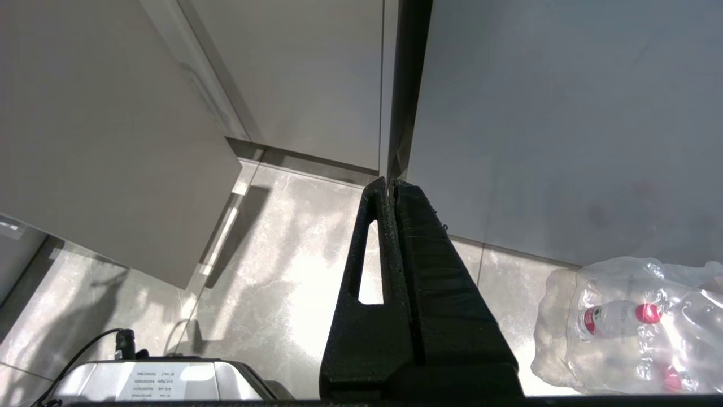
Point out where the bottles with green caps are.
The bottle caps are red, not green, and they are in the clear plastic bag at the lower right.

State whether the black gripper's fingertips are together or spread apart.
The fingertips are together, so the gripper looks closed.

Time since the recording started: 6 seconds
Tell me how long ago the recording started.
6 seconds ago

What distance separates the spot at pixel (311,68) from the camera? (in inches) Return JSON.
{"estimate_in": 23}

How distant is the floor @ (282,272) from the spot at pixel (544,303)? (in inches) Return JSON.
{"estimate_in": 23}

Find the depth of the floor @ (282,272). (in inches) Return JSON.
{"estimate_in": 33}

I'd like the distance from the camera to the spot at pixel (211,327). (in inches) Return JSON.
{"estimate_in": 31}

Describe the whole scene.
A black gripper points out over a shiny grey tiled floor, with plain grey panels around it that look like cabinet doors. A clear plastic bag holding bottles with red caps lies at the lower right. A silver and black device with a white label and a black cable is at the lower left.

